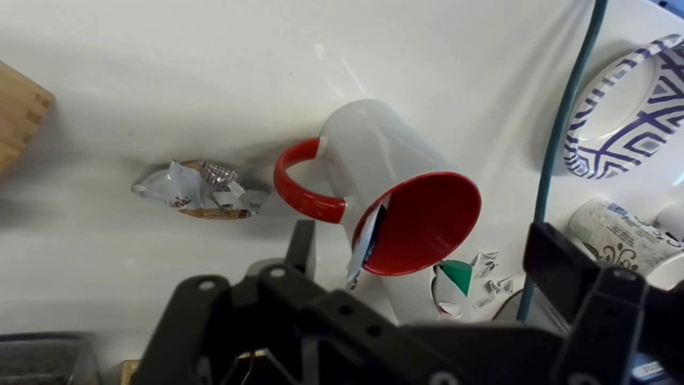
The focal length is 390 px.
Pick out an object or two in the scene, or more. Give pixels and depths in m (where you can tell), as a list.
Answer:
- teal cable [558,123]
- crumpled wrapper [194,192]: 0.269 m
- flat strip [365,244]: 0.211 m

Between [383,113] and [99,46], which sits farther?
[383,113]

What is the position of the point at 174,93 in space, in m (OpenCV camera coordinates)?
(-0.113, -0.066, 0.260)

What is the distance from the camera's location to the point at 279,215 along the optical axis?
35.1cm

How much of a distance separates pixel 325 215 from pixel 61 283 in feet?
0.812

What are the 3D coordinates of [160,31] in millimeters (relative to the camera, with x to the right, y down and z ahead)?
(-111, -97, 235)

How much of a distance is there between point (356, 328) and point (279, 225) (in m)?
0.280

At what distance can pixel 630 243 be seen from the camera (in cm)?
44.5

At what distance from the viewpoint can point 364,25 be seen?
0.270 meters

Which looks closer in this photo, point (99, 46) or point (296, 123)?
point (99, 46)

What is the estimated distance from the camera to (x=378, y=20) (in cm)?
27.1

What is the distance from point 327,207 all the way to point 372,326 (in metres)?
0.150

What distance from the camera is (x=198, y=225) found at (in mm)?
331

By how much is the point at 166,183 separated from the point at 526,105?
311 millimetres

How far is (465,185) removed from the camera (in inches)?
9.58

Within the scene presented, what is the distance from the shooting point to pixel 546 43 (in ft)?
1.067

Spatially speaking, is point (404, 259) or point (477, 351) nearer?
point (477, 351)

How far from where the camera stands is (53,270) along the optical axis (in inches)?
12.41
